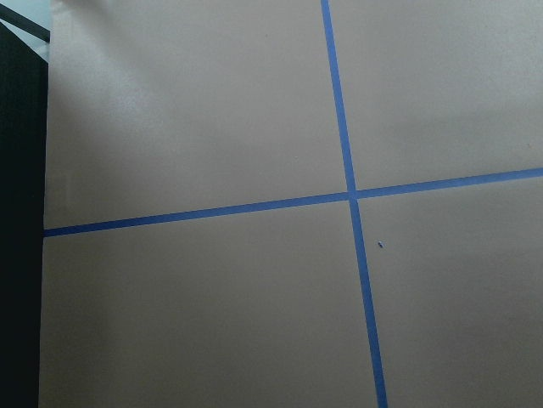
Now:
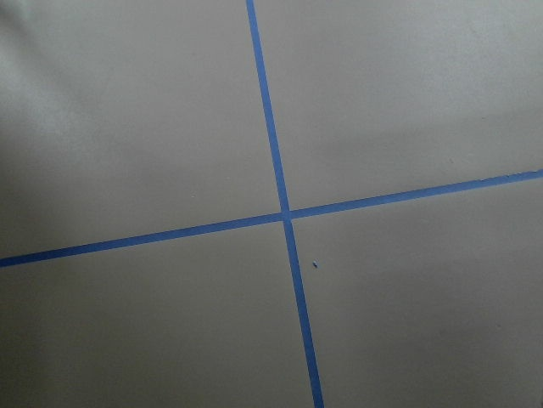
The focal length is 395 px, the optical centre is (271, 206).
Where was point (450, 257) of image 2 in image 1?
[523, 244]
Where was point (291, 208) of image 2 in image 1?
[358, 188]
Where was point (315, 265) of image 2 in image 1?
[380, 245]
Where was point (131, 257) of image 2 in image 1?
[202, 228]
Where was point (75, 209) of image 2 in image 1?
[151, 182]
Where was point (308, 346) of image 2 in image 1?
[370, 323]
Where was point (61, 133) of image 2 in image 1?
[140, 110]
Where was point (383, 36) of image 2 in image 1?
[459, 15]
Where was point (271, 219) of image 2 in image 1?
[337, 198]
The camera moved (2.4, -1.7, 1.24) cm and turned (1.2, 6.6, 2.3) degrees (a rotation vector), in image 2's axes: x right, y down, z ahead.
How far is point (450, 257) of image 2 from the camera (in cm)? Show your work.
Match in image 1: (523, 244)
Lens distortion: small
Corrected for the turn = (523, 244) rotated by (-1.2, -6.6, -2.3) degrees = (465, 241)
Disparity in y = 241 - 257 = -16 px
Pixels from centre = 241 - 206 = 35 px
Depth = (focal length * move down - pixels from centre * move ahead) / disparity = (395 * (-1.7) - 35 * 1.24) / (-16) = (-671.5 - 43.4) / (-16) = -714.9 / (-16) = 44.7 cm
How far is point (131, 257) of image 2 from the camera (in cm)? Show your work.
Match in image 1: (202, 228)
Lens distortion: small
Corrected for the turn = (202, 228) rotated by (-1.2, -6.6, -2.3) degrees = (155, 241)
Disparity in x = 155 - 131 = 24 px
Pixels from centre = 155 - 271 = -116 px
Depth = (focal length * move right - pixels from centre * move ahead) / disparity = (395 * 2.4 - (-116) * 1.24) / 24 = (948 - (-143.84)) / 24 = 1091.84 / 24 = 45.5 cm
